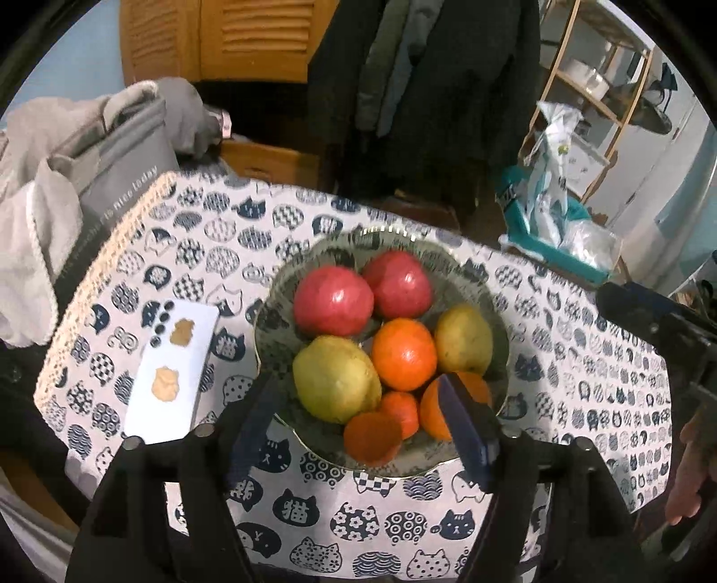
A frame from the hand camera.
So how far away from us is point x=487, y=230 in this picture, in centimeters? About 58.2 cm.
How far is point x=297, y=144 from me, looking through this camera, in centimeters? About 69.3 cm.
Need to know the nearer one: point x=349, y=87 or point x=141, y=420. Point x=141, y=420.
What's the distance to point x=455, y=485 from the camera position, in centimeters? About 21.5 cm.
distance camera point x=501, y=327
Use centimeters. About 25.7 cm.
